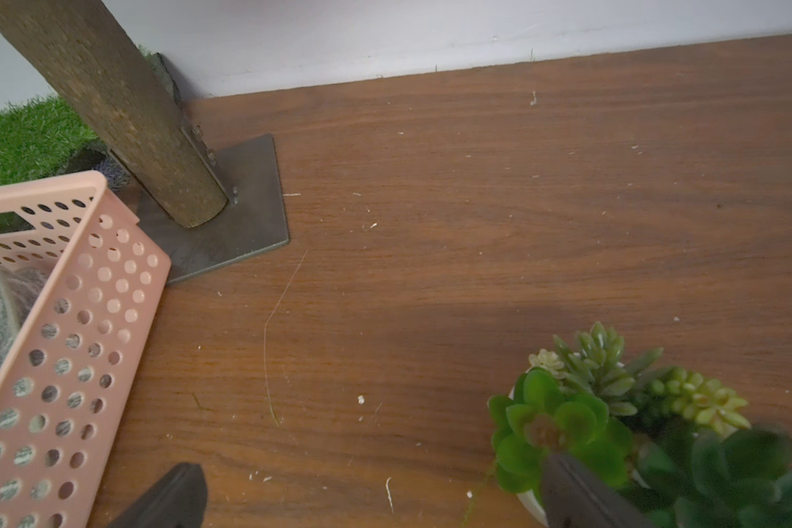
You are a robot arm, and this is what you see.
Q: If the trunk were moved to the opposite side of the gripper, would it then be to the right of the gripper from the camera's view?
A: yes
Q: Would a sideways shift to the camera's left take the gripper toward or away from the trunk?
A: toward
